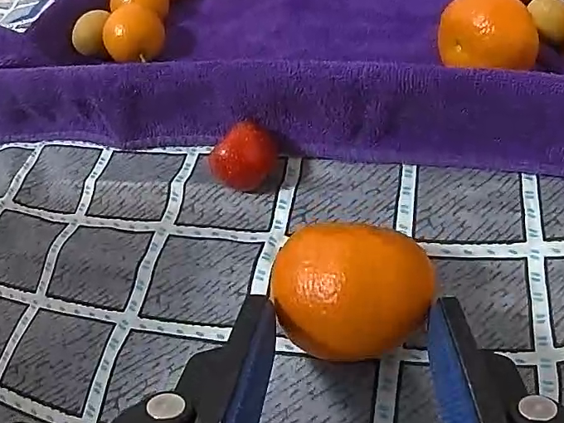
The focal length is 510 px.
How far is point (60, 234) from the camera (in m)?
0.176
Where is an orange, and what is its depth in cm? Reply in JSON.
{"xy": [352, 289], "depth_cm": 11.4}
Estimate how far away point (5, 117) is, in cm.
20.6
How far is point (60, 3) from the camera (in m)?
0.241
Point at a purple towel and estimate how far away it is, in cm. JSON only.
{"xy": [307, 30], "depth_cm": 23.9}
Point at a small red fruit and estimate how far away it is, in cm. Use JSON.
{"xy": [242, 158], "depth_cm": 16.9}
